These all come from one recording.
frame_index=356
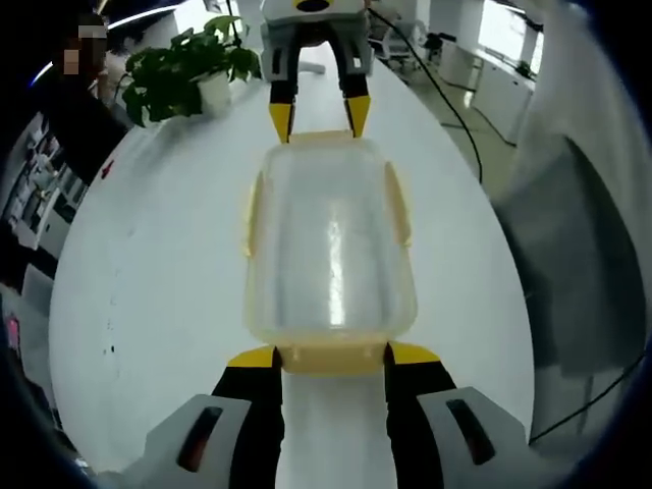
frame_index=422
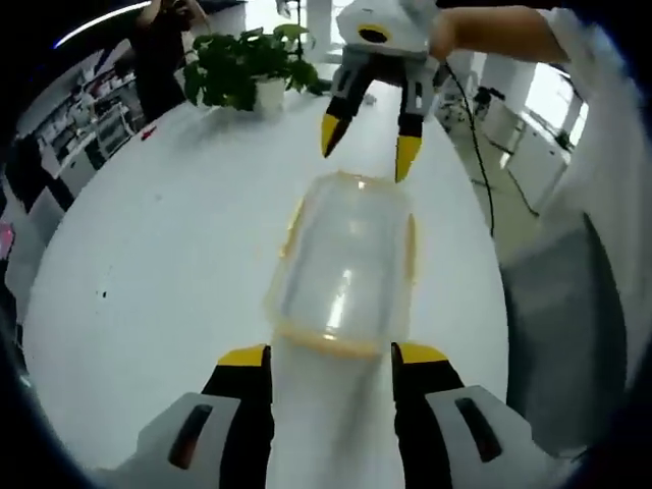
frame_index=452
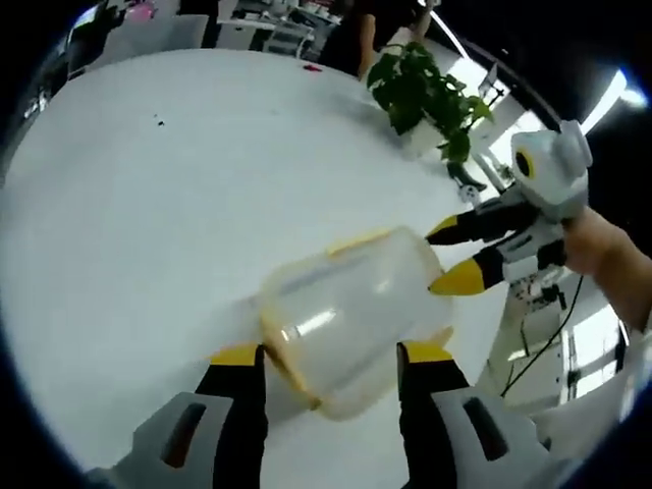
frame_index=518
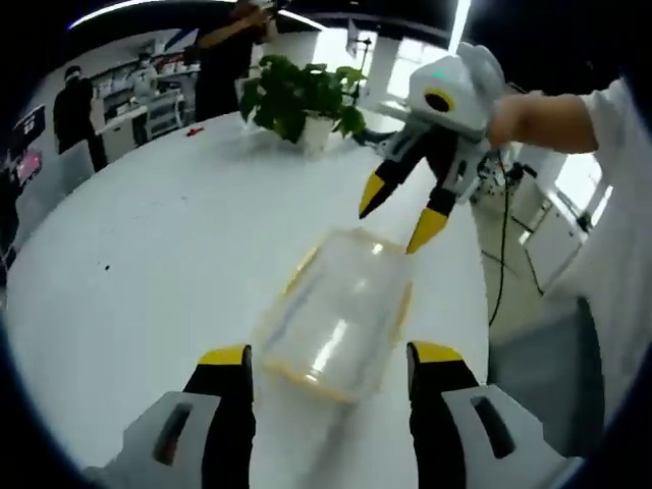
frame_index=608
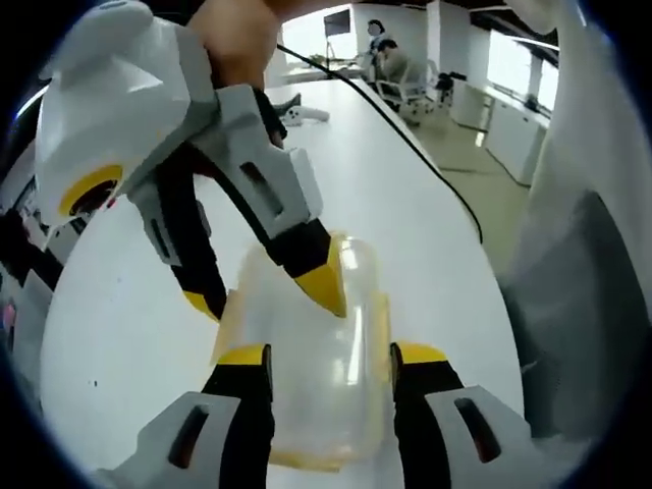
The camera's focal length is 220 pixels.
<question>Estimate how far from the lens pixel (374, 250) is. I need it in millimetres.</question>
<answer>260 mm.</answer>
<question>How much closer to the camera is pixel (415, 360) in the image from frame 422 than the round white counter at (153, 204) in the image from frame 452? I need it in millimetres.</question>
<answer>84 mm.</answer>
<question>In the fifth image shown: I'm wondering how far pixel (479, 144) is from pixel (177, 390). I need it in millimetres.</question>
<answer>3558 mm.</answer>
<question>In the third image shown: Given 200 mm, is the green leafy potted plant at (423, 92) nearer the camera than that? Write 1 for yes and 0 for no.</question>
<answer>0</answer>
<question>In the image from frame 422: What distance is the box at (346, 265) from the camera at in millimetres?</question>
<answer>254 mm.</answer>
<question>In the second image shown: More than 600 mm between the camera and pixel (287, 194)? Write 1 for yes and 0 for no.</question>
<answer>0</answer>
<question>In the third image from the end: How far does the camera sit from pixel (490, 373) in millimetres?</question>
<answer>1476 mm.</answer>
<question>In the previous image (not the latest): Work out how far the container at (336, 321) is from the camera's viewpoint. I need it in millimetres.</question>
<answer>247 mm.</answer>
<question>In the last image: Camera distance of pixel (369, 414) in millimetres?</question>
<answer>145 mm.</answer>
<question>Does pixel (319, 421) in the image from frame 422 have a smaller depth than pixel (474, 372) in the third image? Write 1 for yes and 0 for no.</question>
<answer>1</answer>
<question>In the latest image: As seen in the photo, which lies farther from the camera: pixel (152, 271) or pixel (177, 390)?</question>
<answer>Pixel (152, 271).</answer>
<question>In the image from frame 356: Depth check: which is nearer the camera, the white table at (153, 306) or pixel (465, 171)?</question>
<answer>The white table at (153, 306).</answer>
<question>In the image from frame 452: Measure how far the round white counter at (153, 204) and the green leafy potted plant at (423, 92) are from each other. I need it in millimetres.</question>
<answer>540 mm.</answer>
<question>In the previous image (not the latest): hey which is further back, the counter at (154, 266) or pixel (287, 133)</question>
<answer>Pixel (287, 133).</answer>
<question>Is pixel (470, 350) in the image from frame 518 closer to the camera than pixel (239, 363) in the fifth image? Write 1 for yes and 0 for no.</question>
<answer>0</answer>
